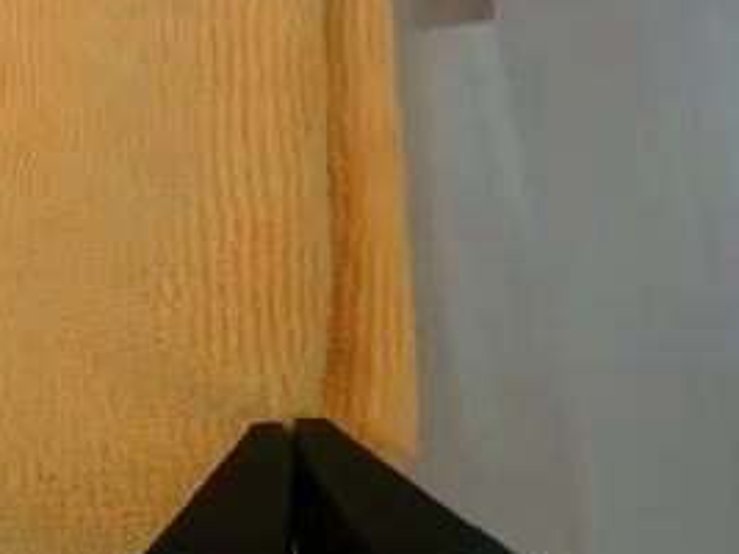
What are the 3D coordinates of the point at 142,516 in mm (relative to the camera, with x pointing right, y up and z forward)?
(-33, -35, 125)

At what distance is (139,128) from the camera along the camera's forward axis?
0.467ft

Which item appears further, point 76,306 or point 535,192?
point 535,192

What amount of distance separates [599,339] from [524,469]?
27mm

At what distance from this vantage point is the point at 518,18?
0.593 feet

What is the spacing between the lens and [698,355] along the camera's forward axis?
170 millimetres

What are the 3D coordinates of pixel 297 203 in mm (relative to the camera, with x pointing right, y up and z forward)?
(-11, 11, 137)

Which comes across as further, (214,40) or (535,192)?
(535,192)

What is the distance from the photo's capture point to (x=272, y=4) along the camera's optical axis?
145mm

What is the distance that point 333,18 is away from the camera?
0.156 meters

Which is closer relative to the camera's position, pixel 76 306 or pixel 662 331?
pixel 76 306

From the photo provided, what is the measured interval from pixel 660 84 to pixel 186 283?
0.100 meters

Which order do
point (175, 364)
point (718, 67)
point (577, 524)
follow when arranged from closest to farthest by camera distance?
point (175, 364) < point (577, 524) < point (718, 67)

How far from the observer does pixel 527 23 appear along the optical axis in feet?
0.593

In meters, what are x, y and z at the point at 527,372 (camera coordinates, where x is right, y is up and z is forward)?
(0.027, -0.017, 0.166)

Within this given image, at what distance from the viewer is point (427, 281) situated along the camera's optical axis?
0.552ft

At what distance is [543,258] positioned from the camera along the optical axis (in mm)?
171

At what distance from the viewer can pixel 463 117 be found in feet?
0.576

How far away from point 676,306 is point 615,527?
4.1 cm

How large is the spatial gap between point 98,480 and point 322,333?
0.131 feet

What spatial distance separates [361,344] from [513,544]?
0.048 meters

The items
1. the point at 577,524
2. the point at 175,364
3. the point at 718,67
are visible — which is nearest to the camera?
the point at 175,364

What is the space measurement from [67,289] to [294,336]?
3.8 cm
